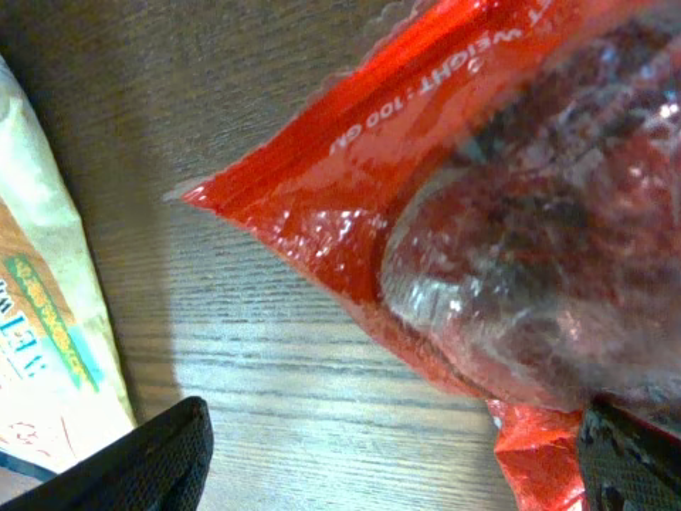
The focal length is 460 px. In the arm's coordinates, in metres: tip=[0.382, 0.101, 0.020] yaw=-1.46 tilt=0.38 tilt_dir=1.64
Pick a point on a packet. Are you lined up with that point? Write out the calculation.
Packet: pixel (36, 403)
Where the gripper would land: (426, 361)
Offset right in the picture ≈ -0.126 m
Offset up in the picture ≈ -0.036 m
Picture right, in the arm's axes = (cos(yaw), sin(yaw)) = (cos(-1.46), sin(-1.46)) = (0.111, -0.994)
Picture up, in the arm's axes = (-sin(yaw), cos(yaw)) = (0.994, 0.111)
Move = offset right × picture right + offset up × picture up = -0.126 × (0.111, -0.994) + (-0.036) × (0.994, 0.111) = (-0.050, 0.121) m
Target = tip + move = (0.382, 0.101) + (-0.050, 0.121) = (0.332, 0.222) m
Length of the move = √((-0.050)² + 0.121²) = 0.131 m
Lined up (within 0.02 m)? 0.131 ≥ 0.02, so no
